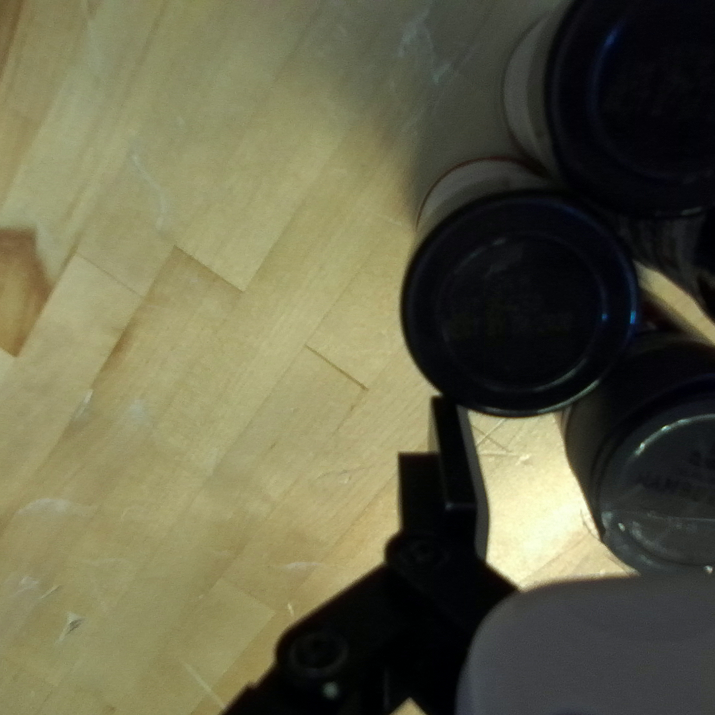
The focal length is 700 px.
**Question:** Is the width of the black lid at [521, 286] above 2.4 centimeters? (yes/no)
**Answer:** yes

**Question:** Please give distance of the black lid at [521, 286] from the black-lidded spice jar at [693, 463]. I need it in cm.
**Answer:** 4.8 centimeters

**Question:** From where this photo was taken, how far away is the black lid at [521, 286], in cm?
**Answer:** 12.7 centimeters

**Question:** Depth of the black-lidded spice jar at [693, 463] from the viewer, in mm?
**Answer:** 133 millimeters

